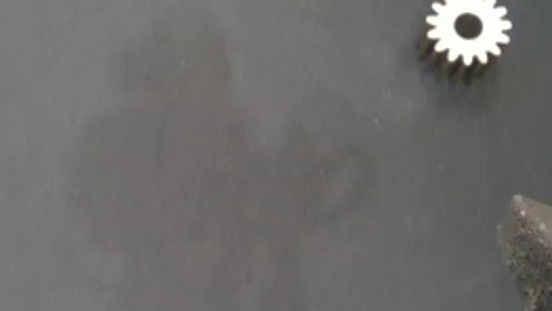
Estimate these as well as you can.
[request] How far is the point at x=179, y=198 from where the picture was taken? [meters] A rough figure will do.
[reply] 0.36 m
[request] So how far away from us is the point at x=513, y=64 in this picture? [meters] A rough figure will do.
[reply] 0.39 m
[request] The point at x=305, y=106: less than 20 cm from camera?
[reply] nope
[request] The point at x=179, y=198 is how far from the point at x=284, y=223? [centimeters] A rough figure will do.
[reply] 6 cm
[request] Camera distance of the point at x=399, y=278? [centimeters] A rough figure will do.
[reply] 36 cm
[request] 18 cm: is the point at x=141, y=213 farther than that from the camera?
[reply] yep
